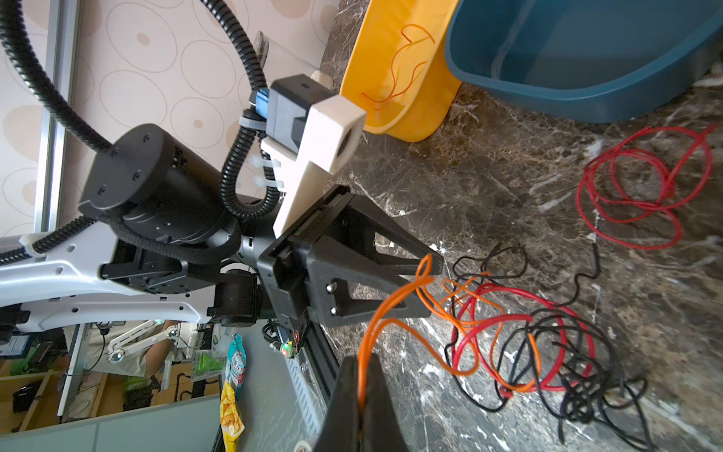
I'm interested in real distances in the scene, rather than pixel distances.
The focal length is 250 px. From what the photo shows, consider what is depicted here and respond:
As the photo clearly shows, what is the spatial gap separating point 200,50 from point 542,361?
73.7 centimetres

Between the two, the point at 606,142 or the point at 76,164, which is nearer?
the point at 606,142

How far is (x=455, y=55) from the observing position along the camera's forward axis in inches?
8.40

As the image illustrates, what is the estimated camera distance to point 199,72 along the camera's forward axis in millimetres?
548

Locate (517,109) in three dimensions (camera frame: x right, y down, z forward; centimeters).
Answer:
(14.0, -9.7, 22.7)

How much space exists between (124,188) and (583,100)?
0.261 m

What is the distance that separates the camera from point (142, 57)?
0.496 m

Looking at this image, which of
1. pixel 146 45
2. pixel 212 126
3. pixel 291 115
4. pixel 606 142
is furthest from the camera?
pixel 212 126

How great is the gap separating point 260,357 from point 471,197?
59.3cm

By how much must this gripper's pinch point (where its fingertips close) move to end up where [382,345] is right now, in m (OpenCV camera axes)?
(0.027, 0.089, 0.215)

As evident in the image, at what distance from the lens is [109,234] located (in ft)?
0.672

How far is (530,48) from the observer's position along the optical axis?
224 mm

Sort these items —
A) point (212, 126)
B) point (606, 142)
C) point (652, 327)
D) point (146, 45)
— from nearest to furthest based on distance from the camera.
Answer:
point (652, 327)
point (606, 142)
point (146, 45)
point (212, 126)

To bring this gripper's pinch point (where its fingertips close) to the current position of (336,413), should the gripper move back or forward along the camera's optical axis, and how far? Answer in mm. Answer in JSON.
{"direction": "back", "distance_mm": 28}

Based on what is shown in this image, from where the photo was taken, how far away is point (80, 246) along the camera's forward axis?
0.199 meters

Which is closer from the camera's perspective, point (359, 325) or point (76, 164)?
point (359, 325)

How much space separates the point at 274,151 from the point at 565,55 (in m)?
0.237

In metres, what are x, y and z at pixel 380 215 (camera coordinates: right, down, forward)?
(0.014, -0.006, 0.192)

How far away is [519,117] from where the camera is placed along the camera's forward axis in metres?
0.225

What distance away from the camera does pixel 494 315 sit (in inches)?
8.47

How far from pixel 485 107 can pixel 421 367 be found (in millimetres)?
256

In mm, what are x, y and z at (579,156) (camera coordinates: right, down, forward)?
(161, -47, 187)

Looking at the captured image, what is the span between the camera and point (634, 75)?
120mm

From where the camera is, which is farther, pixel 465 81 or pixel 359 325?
pixel 359 325

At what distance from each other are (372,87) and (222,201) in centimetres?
29.0

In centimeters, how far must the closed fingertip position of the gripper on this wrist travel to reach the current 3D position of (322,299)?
7.1

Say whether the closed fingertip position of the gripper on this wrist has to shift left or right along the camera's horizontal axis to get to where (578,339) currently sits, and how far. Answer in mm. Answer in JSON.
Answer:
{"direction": "right", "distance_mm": 148}
